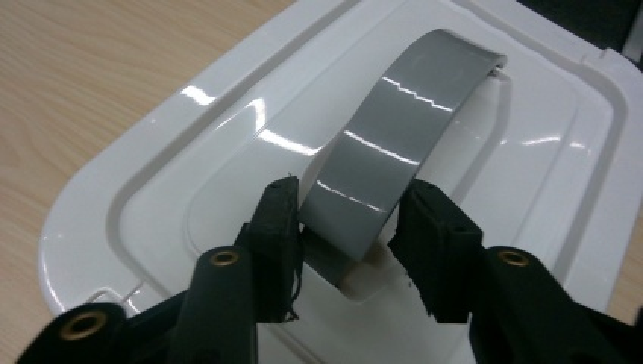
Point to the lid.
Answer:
[152, 188]

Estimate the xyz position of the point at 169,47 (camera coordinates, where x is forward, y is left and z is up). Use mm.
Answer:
(303, 140, 124)

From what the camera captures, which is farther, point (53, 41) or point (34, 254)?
point (53, 41)

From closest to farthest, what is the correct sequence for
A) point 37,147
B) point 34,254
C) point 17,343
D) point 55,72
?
1. point 17,343
2. point 34,254
3. point 37,147
4. point 55,72

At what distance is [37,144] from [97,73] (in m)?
0.077

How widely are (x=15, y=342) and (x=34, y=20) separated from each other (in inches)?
10.78

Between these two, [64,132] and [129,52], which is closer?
[64,132]

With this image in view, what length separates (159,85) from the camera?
28.6cm

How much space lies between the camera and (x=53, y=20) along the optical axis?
301 mm

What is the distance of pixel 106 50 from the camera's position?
29.5 centimetres

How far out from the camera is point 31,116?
0.860 feet

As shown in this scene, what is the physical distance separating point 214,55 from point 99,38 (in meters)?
0.105

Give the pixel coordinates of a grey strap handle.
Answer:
(402,129)

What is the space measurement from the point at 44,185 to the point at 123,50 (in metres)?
0.136

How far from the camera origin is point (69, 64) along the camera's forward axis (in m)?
0.285

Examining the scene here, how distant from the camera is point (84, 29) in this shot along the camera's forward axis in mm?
301

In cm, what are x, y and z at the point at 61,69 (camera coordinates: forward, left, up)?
(28.2, 22.4, 9.7)

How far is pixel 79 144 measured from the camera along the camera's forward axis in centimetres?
25.7

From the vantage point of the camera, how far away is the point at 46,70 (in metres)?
0.280
